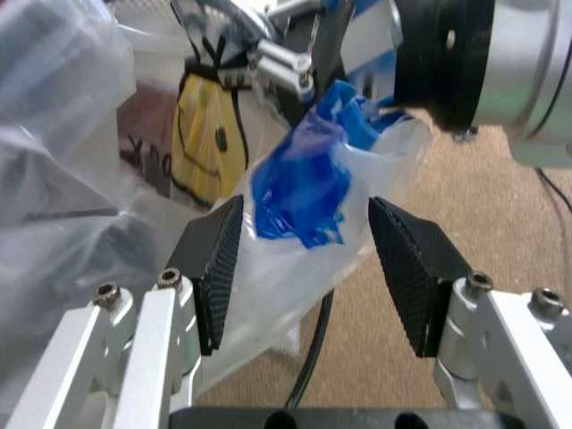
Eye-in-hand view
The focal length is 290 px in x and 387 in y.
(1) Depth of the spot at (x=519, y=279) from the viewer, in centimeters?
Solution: 44.8 cm
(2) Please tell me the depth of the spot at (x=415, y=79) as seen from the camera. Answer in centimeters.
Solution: 15.2 cm
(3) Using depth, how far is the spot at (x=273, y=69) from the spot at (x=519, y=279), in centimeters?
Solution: 48.6 cm
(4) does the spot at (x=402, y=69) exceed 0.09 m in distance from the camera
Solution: yes
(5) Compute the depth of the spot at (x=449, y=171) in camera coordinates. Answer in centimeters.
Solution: 55.4 cm
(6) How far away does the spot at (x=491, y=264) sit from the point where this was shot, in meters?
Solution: 0.461 m
